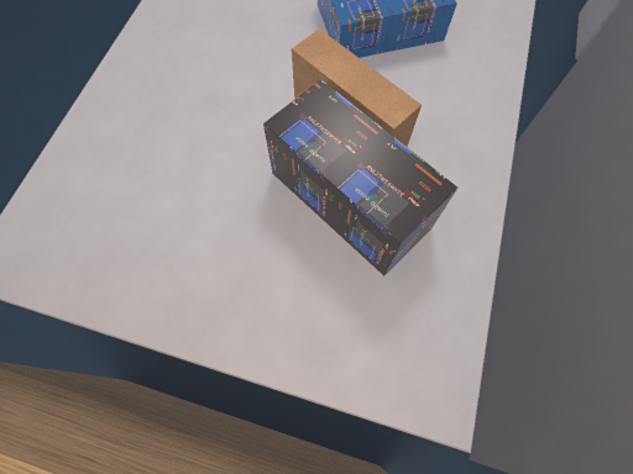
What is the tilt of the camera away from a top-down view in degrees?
22
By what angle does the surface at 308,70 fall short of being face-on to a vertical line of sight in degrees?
89
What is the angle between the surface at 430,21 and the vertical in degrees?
0
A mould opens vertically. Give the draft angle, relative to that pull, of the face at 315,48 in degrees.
90
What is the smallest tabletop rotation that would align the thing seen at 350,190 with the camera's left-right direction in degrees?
46
